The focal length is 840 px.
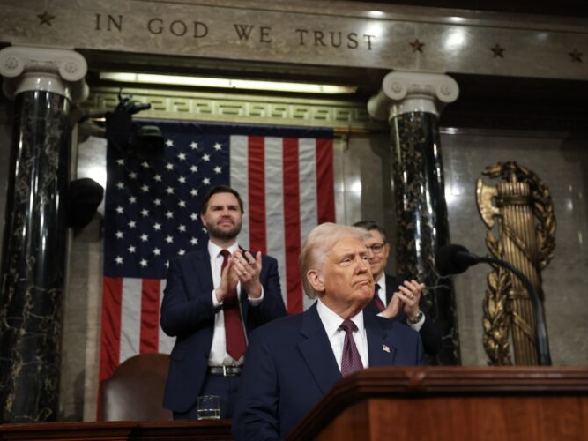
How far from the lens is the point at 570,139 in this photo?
9.24 metres

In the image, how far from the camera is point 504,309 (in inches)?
331

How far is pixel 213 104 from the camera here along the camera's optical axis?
28.2ft

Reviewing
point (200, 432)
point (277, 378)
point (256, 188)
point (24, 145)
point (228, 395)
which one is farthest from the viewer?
point (256, 188)

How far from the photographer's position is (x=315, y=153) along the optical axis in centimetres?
850

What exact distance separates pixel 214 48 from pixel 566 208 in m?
4.10

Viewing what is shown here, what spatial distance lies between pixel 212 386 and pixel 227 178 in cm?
416

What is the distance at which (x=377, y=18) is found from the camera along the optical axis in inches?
320

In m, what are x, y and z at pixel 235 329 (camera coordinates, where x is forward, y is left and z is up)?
(4.45, 0.31, -0.58)

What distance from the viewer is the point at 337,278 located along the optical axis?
306cm

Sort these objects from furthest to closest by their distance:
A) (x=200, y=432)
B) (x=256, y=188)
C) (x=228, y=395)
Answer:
(x=256, y=188) → (x=228, y=395) → (x=200, y=432)

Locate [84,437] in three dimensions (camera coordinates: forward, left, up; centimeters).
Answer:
(354, 89, -92)

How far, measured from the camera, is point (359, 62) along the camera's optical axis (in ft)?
26.1

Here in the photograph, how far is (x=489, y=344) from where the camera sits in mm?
8305

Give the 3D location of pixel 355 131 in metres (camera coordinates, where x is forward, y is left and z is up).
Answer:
(8.74, -0.64, 0.92)

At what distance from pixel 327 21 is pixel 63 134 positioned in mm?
2714

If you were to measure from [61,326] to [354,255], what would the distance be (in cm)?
435

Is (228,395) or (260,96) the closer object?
(228,395)

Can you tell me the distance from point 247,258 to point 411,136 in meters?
3.92

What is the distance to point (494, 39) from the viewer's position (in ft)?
27.2

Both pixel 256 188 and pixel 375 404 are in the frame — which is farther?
pixel 256 188

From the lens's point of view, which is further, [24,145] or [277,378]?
[24,145]

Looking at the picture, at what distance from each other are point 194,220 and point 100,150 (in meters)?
1.17
